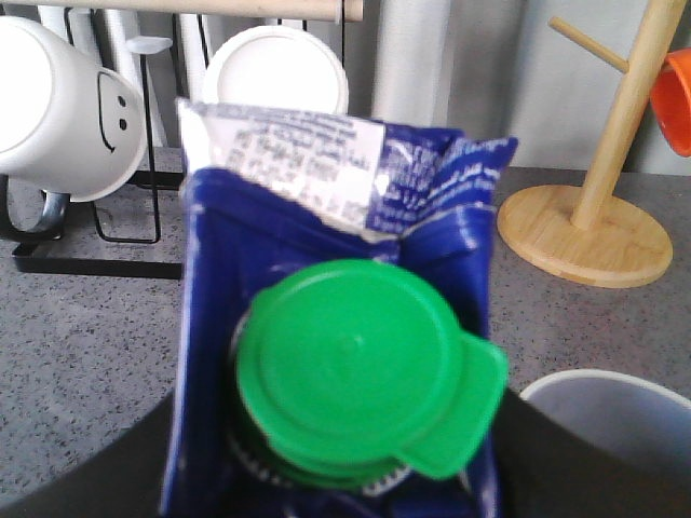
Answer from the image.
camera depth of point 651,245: 0.408 m
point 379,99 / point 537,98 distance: 0.150 m
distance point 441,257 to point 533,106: 0.476 m
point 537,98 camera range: 0.503 m
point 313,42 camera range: 0.283 m
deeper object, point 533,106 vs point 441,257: point 533,106
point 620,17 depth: 0.440 m
